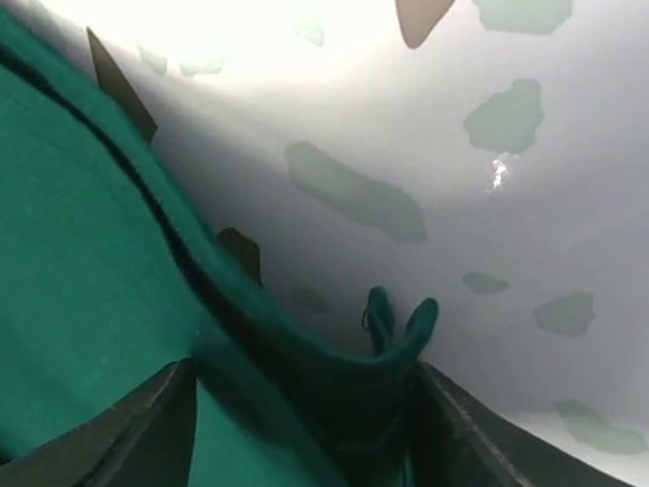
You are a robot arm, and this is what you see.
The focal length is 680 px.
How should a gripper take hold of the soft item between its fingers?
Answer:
Pinch its edge gently, without tugging
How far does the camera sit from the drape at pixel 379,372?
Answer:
Close to 5.7 inches.
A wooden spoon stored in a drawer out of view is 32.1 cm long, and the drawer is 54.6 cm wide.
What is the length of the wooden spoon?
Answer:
32.1 cm
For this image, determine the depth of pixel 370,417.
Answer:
That's 6.0 inches.
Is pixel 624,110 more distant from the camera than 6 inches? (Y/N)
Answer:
N
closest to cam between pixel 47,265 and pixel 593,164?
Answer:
I'd say pixel 593,164.
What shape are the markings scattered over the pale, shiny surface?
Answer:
Irregular, rounded blotches
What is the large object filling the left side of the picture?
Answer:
It is a piece of green fabric with a folded edge.
